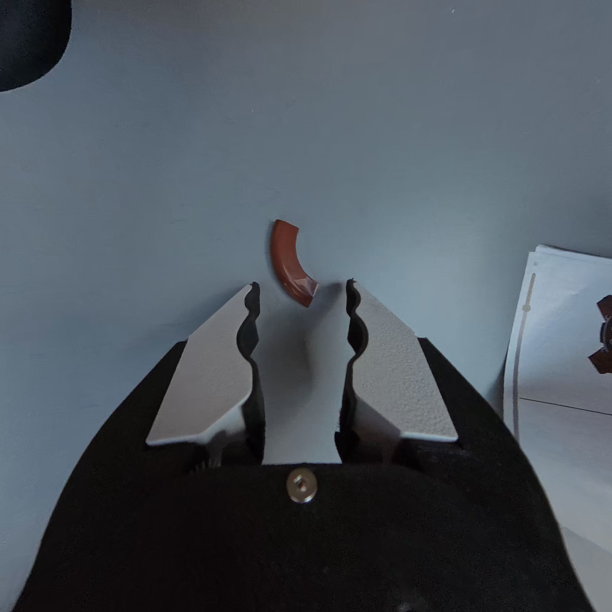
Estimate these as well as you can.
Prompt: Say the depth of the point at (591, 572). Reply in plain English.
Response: 0.153 m or so.

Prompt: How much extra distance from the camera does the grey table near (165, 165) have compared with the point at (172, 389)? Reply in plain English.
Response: 0.079 m.

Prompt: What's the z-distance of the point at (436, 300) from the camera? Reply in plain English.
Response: Depth: 0.165 m.

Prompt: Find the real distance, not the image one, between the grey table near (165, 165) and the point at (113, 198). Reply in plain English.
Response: I get 0.037 m.

